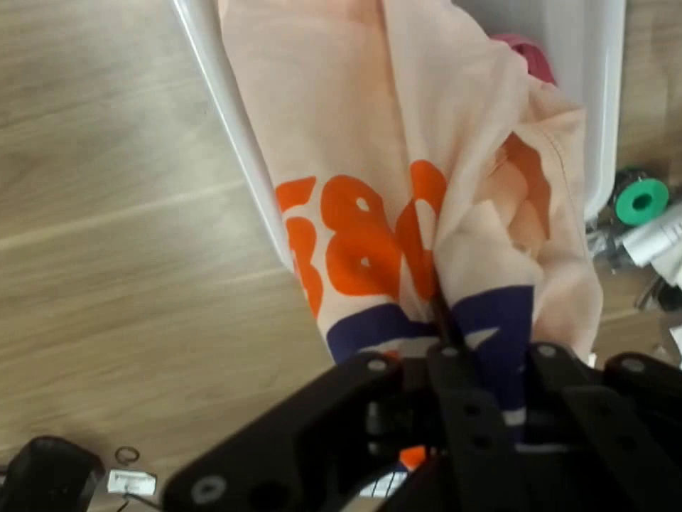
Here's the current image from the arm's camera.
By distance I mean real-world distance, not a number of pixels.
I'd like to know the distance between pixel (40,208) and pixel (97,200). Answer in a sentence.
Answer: Pixel (97,200) lies at a distance from pixel (40,208) of about 5.5 cm.
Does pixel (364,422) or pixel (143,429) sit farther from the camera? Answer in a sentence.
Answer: From the camera's viewpoint, the farther of pixel (364,422) and pixel (143,429) is pixel (143,429).
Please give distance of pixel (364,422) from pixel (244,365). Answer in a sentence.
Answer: In the real scene, pixel (364,422) and pixel (244,365) are separated by 55.4 cm, point to point.
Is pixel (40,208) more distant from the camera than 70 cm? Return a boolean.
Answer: false
